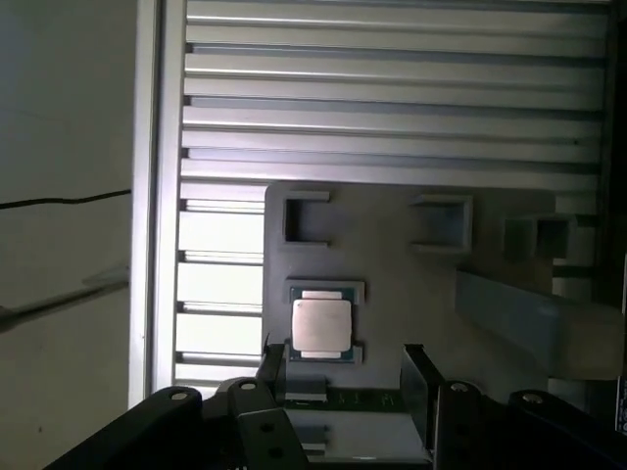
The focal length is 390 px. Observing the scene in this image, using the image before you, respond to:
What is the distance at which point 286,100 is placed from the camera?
29.4 centimetres

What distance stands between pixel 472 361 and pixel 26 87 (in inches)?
55.10

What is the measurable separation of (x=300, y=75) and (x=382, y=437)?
28.3cm

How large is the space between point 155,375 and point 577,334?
283mm

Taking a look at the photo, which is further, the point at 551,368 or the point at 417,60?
the point at 417,60

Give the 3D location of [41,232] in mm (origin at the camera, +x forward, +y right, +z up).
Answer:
(1147, -817, 22)

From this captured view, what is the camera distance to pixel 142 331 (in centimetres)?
29.8

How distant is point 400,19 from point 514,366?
278 millimetres

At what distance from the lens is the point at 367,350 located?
0.29 metres

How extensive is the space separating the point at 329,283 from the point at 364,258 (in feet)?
0.11

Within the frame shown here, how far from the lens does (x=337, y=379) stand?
29.4 centimetres

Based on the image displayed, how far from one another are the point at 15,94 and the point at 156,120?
1.19 m

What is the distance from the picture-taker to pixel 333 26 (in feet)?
0.95

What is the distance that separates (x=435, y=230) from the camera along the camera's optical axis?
289 mm

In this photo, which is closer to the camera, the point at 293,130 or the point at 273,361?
the point at 273,361

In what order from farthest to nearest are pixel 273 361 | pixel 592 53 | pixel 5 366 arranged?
pixel 5 366 > pixel 592 53 > pixel 273 361

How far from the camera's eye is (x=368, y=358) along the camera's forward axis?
0.962 ft

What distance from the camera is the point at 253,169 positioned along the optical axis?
11.63 inches

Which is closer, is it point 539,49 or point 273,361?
point 273,361

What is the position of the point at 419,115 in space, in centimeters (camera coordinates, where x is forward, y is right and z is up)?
(29.3, 8.0, 9.5)

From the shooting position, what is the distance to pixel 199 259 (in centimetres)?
30.0

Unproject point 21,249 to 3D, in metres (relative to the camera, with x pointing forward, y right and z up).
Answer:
(1.148, -0.880, -0.028)

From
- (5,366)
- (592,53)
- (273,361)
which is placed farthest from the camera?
(5,366)
